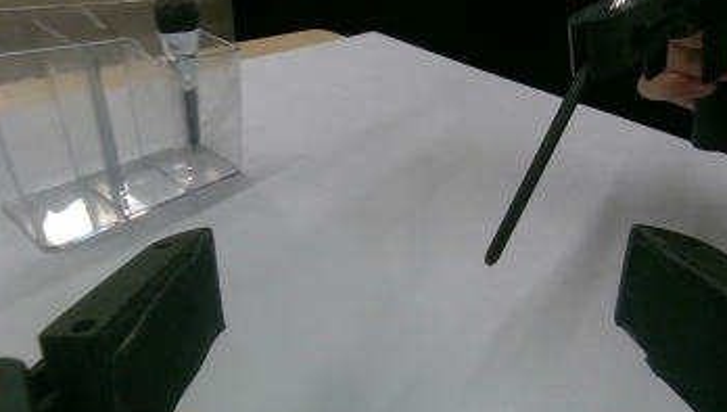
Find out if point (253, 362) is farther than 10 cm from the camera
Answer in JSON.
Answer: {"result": true}
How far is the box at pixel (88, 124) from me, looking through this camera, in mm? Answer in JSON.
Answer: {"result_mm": 219}
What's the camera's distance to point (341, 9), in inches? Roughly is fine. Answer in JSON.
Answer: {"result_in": 53}
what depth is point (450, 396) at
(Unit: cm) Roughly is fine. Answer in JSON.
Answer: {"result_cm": 19}
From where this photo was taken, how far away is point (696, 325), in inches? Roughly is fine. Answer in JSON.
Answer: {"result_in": 3}
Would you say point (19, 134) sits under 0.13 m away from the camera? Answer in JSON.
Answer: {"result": false}
